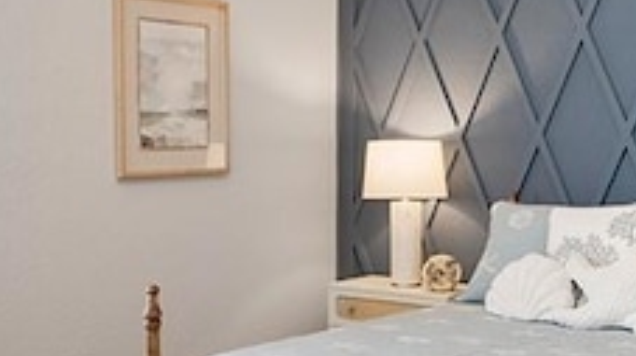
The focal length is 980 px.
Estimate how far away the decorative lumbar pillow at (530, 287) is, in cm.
330.3
